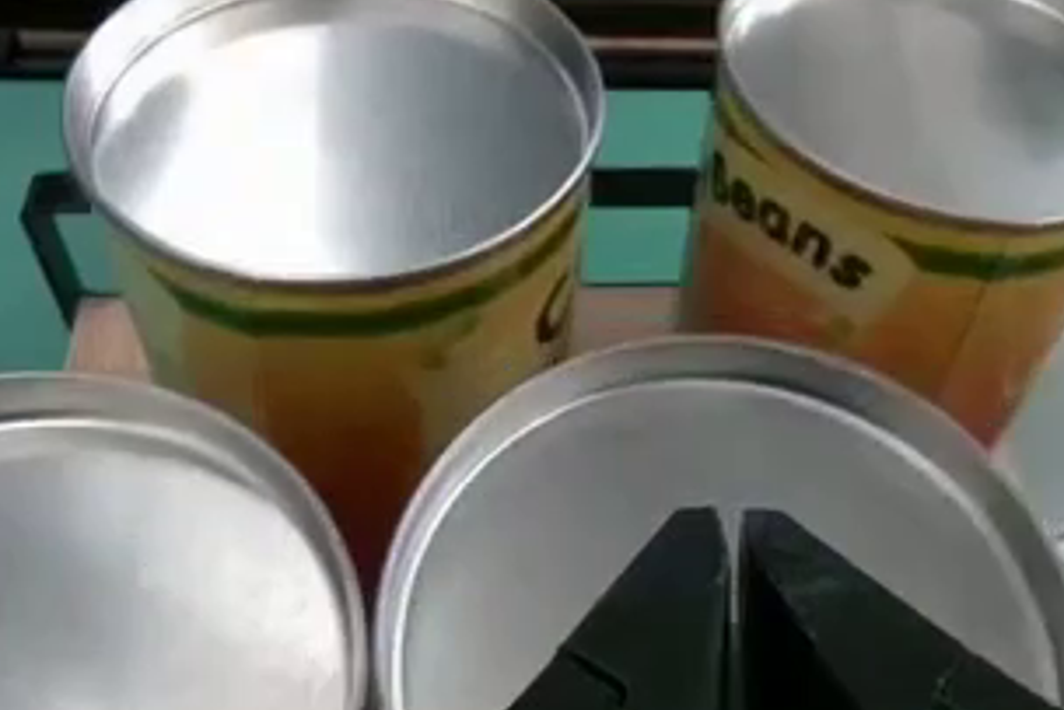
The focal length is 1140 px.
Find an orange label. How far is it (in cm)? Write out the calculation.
Location: (943, 299)
Edges: (694, 214), (1062, 328)
Size in the image = sqrt((1062 - 694)^2 + (328 - 214)^2) = 385 px
Physical size ≈ 5.6 cm
Distance from the camera = focal length * physical size / size in the image = 1140 * 5.6 / 385 = 16.6 cm
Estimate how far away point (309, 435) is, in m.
0.144
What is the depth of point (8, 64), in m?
0.484
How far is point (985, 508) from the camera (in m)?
0.119
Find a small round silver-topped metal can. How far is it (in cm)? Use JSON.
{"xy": [687, 421], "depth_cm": 12.1}
